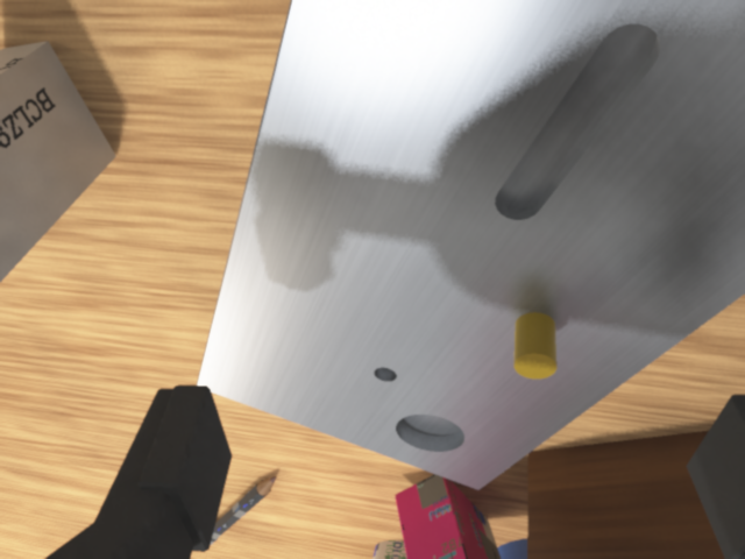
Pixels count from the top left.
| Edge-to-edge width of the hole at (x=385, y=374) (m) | 0.007 m |
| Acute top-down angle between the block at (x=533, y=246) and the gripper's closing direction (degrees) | 69° |
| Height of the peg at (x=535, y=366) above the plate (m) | 0.012 m |
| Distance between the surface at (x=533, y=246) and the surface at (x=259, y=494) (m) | 0.241 m |
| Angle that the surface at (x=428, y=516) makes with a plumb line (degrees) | 0° |
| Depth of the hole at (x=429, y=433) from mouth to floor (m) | 0.006 m |
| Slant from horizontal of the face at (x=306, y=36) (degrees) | 0° |
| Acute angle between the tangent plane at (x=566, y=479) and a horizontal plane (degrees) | 90° |
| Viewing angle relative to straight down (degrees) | 46° |
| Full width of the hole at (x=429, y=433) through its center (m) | 0.022 m |
